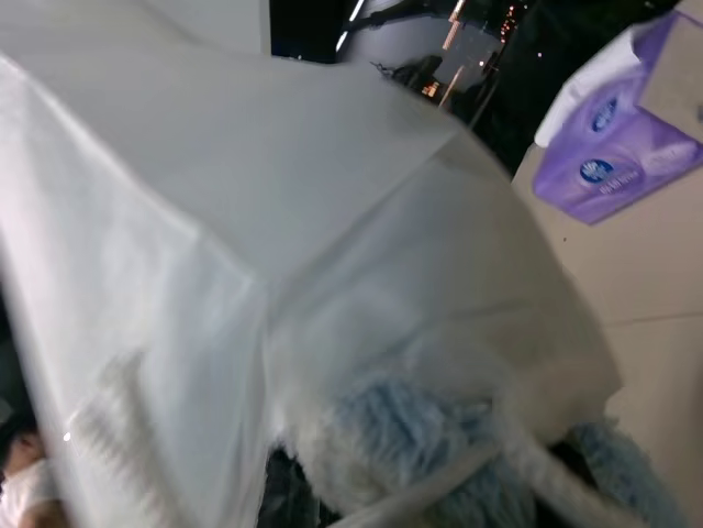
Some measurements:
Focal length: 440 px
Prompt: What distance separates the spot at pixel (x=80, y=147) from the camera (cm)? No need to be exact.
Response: around 10 centimeters

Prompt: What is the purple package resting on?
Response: It is resting on a pale beige, tiled-looking surface.

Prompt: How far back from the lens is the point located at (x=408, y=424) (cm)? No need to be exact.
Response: around 5 centimeters

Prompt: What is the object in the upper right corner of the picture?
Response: It is a purple soft plastic package with blue oval logos, which looks like a pack of wipes or tissues.

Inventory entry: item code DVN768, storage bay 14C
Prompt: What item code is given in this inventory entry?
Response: The item code is DVN768.

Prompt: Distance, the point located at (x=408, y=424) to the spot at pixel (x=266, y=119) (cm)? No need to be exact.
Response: around 7 centimeters

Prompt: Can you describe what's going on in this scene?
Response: A large, blurry white bag or sheet of material fills most of the view, with fluffy blue and whitish material and a pale rope-like strap near the bottom. A purple package sits on a beige surface at the upper right, and a dark area with small orange lights shows at the top. Part of a person in a light top is visible at the lower left edge.

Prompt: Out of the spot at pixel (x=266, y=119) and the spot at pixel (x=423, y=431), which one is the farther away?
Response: the spot at pixel (x=266, y=119)

